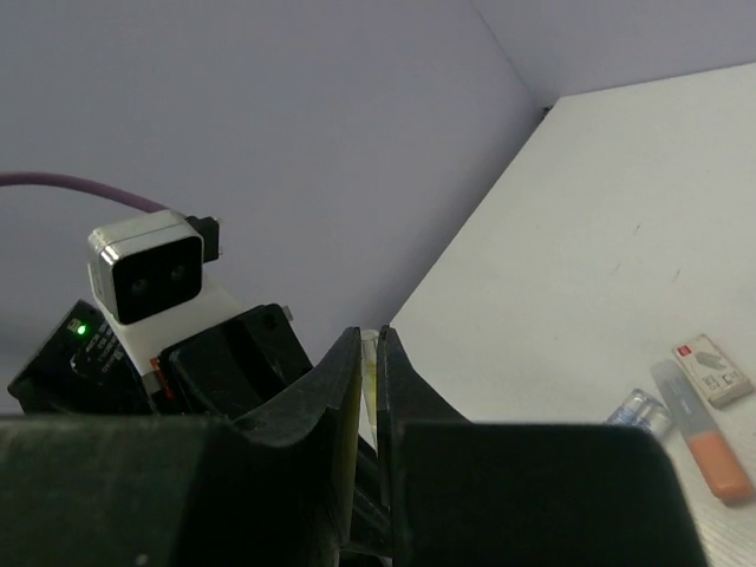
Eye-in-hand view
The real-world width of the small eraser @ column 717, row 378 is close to 3.2 centimeters.
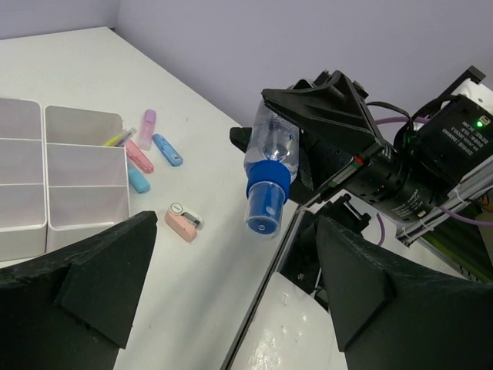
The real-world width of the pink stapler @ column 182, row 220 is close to 4.1 centimeters.
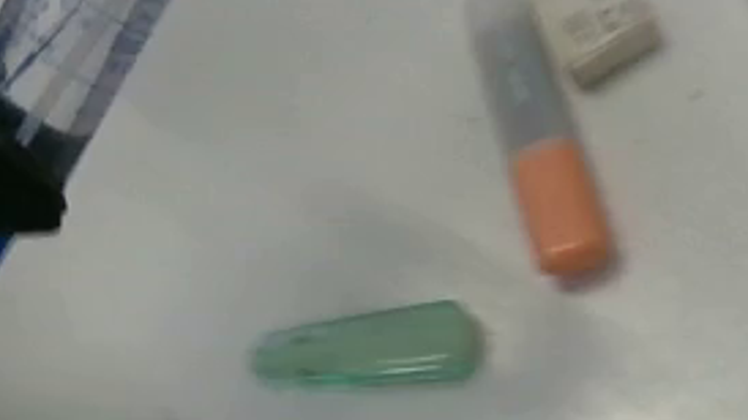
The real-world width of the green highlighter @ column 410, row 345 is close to 2.7 centimeters.
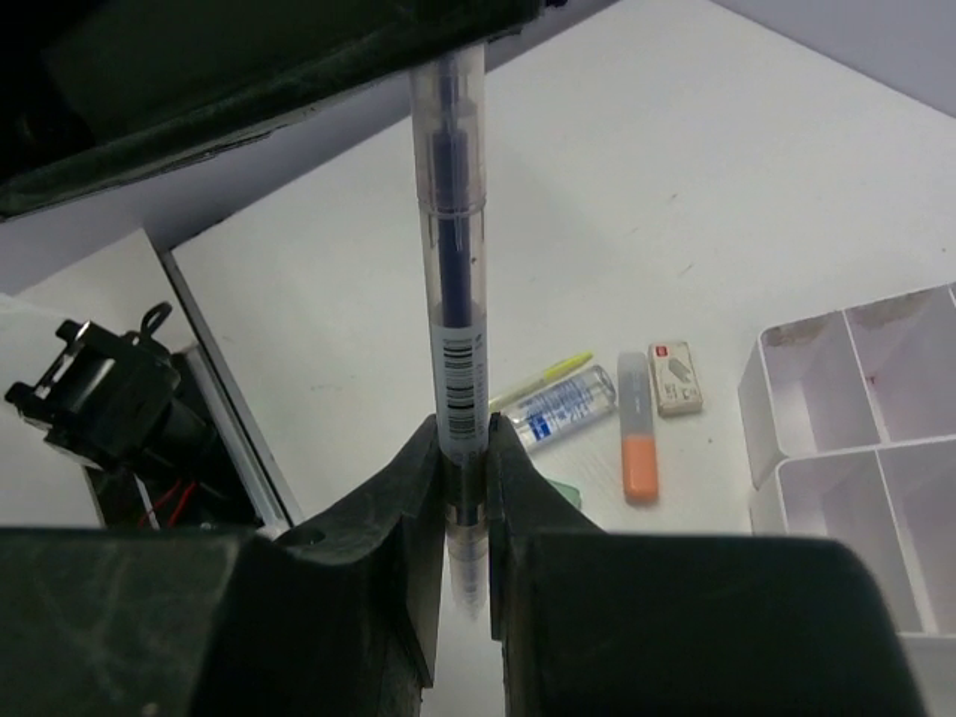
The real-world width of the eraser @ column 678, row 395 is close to 3.3 centimeters.
